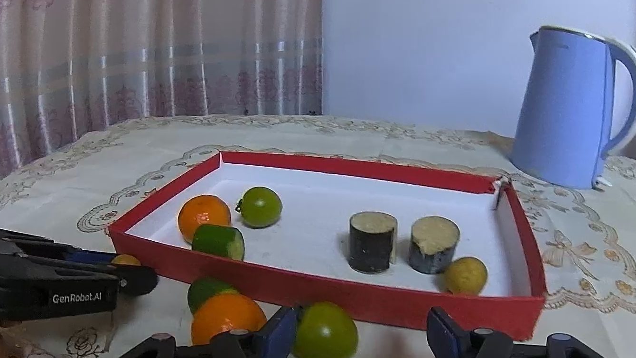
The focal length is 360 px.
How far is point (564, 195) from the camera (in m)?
0.422
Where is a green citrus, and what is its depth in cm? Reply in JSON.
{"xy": [326, 332], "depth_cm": 17.1}
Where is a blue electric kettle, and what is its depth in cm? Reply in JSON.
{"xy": [564, 143], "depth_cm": 43.3}
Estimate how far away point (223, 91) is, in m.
1.042
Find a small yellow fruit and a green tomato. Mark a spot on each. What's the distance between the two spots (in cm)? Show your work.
Small yellow fruit: pixel (466, 276), depth ≈ 22.0 cm
Green tomato: pixel (260, 207), depth ≈ 28.8 cm
Offset across the image ≈ 15.8 cm
Depth offset = 28.8 − 22.0 = 6.8 cm
Distance = √(offset across the image² + depth offset²) = √(15.8² + 6.8²) = 17.2 cm
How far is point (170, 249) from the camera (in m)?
0.213
